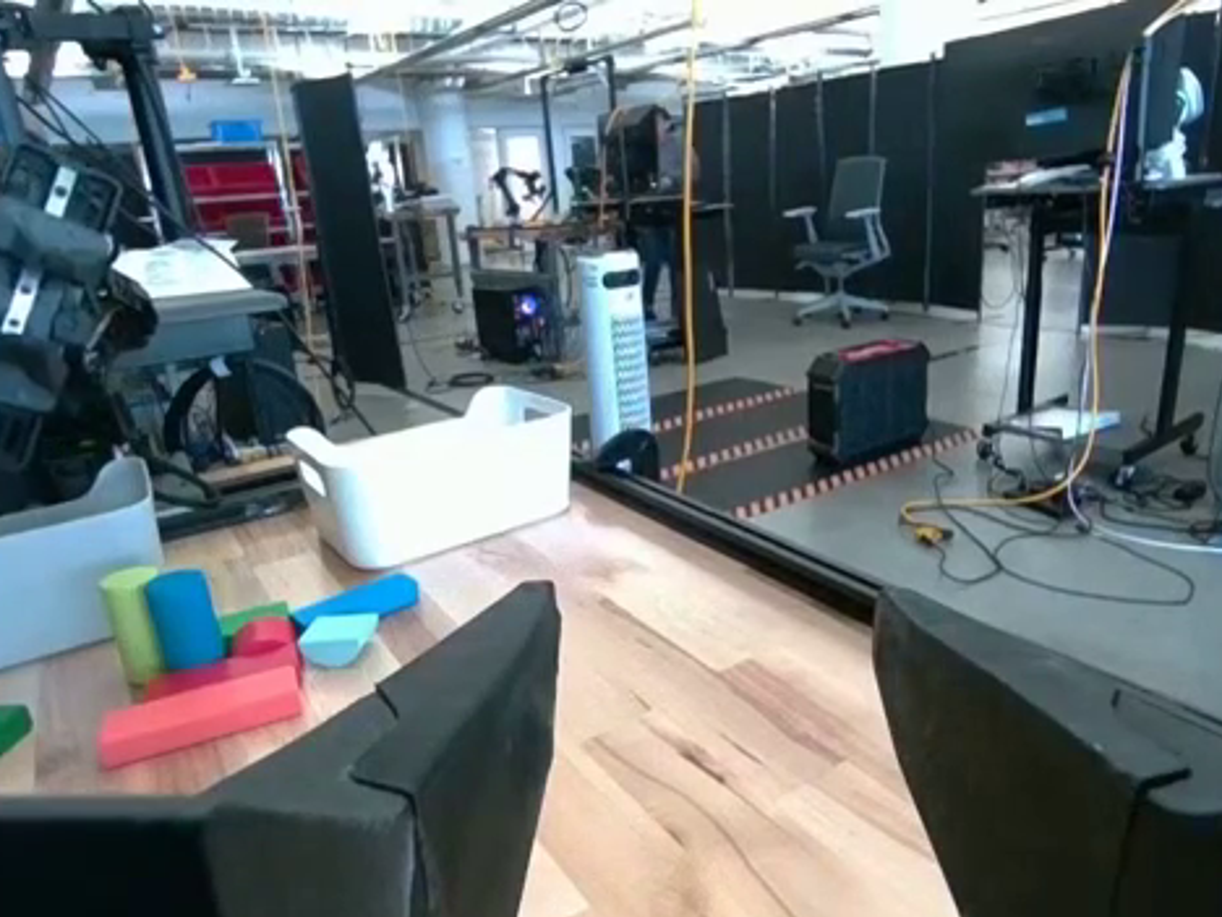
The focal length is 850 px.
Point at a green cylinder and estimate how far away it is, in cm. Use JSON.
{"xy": [121, 586], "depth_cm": 45.3}
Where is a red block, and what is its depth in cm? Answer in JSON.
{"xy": [254, 701], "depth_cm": 42.4}
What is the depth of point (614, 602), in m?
0.54
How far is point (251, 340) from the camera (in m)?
1.13
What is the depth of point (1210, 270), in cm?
334.5
